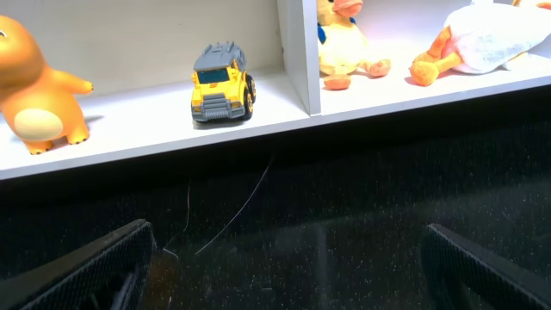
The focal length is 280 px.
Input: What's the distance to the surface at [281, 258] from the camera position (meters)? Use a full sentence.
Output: The surface at [281, 258] appears at a camera distance of 0.267 m.
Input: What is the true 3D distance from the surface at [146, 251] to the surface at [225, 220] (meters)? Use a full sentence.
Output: The segment joining the surface at [146, 251] and the surface at [225, 220] has a length of 0.225 m.
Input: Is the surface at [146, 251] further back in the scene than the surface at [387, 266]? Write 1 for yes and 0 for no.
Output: 0
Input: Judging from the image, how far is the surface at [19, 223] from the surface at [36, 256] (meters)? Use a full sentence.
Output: The real-world distance between the surface at [19, 223] and the surface at [36, 256] is approximately 0.087 m.
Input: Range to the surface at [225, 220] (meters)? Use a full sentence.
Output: From the viewpoint of this photo, the surface at [225, 220] is 0.319 m away.
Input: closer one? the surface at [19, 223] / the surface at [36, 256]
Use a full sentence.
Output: The nearer to the camera, of the surface at [19, 223] and the surface at [36, 256], is the surface at [36, 256].
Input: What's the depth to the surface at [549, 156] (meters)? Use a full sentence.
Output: The distance from the camera to the surface at [549, 156] is 0.339 m.
